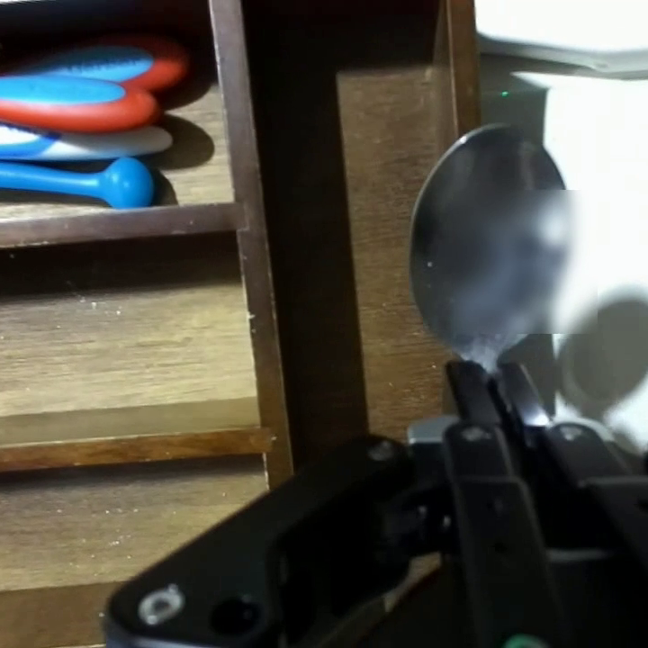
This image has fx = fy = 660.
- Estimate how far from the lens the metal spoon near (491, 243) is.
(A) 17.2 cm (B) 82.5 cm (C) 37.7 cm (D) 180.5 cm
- A
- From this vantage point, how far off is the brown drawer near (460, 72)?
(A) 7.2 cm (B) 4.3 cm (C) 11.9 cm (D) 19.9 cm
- D
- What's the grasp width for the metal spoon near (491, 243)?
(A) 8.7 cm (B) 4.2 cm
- B
